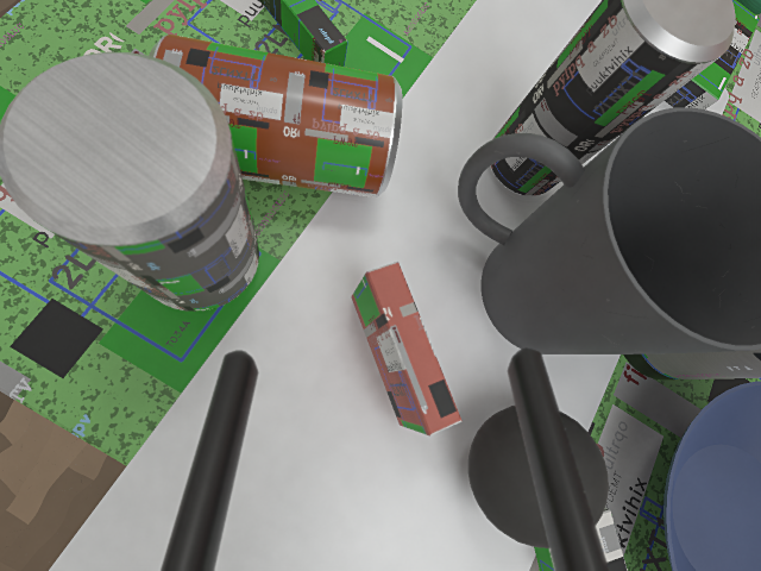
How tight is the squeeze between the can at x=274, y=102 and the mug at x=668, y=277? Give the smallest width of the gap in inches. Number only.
1.4

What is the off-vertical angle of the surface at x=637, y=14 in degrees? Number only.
44

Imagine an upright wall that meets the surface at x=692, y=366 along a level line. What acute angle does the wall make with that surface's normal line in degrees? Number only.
90

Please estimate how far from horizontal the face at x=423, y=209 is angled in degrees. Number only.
0

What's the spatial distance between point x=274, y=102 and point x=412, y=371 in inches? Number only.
5.6

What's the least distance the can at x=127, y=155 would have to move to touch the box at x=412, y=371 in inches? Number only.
2.2

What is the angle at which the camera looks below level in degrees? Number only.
73

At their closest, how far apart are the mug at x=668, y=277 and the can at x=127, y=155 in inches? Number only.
4.2

